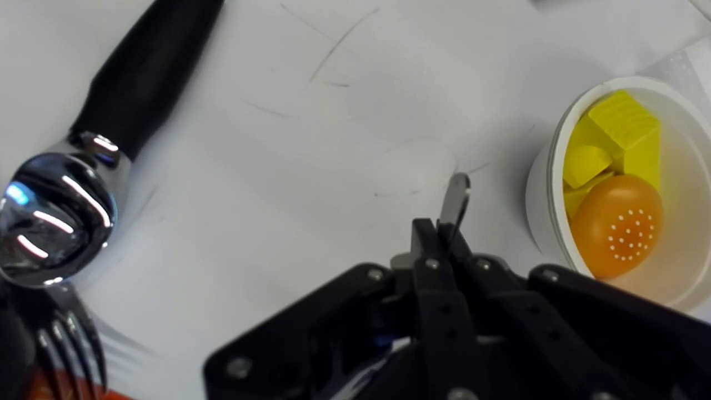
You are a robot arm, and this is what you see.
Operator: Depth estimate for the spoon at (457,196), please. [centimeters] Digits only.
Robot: 17
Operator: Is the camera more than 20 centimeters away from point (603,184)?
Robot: yep
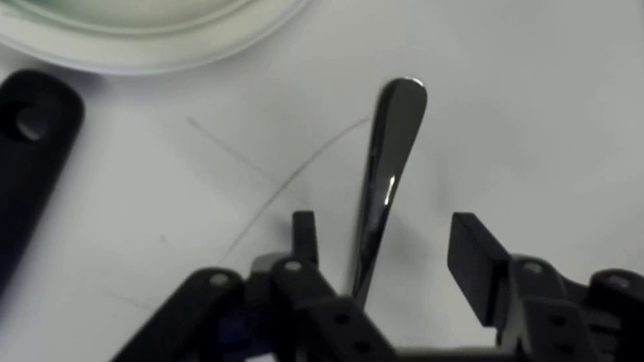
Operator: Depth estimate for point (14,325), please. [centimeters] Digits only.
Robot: 16
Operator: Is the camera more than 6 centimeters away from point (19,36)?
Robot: yep
